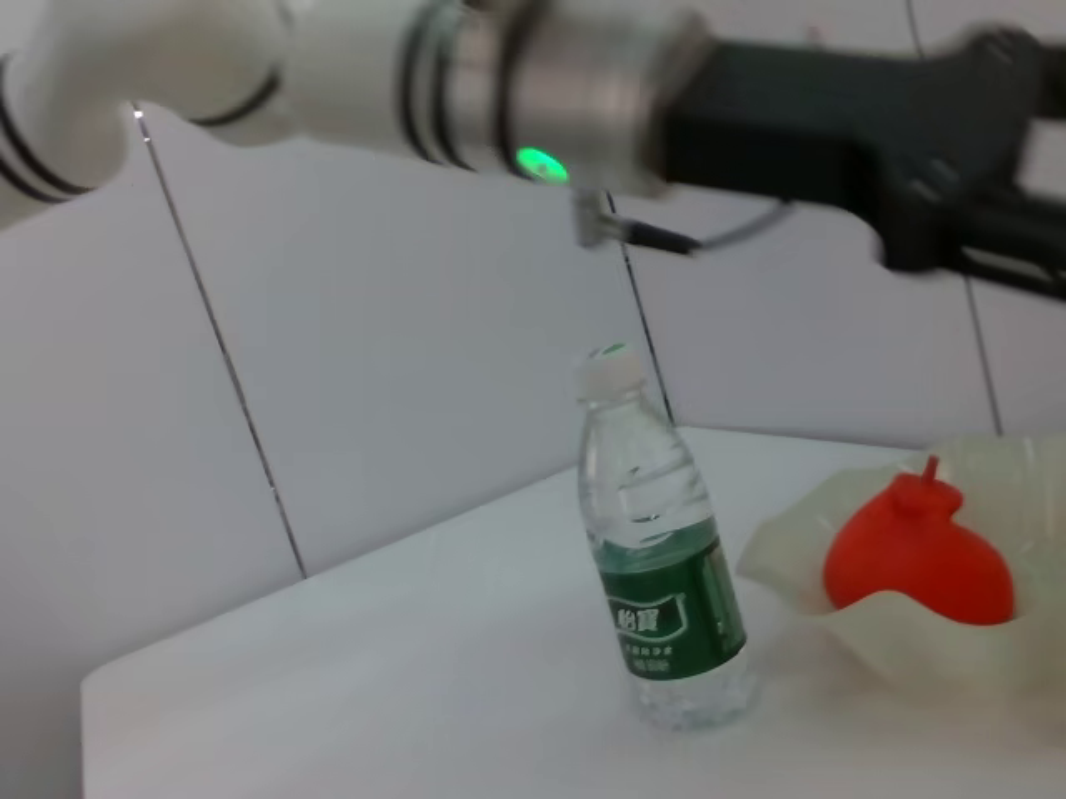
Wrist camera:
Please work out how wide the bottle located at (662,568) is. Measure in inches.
Probably around 2.3 inches.

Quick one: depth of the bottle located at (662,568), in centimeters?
It's roughly 44.9 centimeters from the lens.

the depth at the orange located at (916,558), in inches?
About 18.5 inches.

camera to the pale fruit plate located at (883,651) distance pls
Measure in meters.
0.429 meters.

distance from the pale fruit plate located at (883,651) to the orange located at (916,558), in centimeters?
Close to 6.0 centimeters.

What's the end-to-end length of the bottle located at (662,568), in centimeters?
Maybe 17.9 centimeters.

